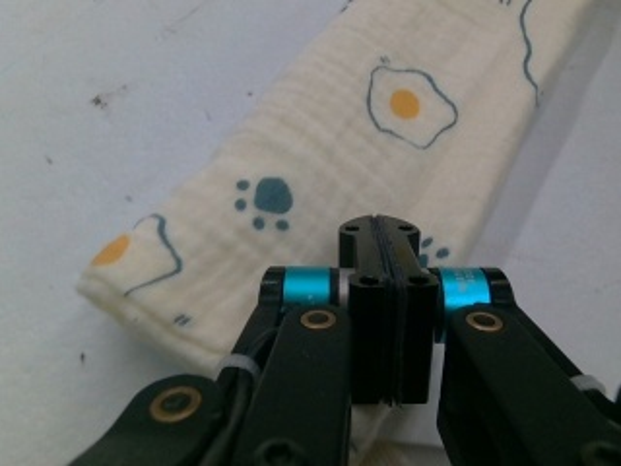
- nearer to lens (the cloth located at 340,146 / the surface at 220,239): The surface at 220,239
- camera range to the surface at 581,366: 10.7 centimetres
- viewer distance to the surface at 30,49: 16.4 centimetres
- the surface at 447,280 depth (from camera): 8.1 centimetres
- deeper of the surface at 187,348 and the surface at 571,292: The surface at 571,292
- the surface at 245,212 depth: 10.6 centimetres
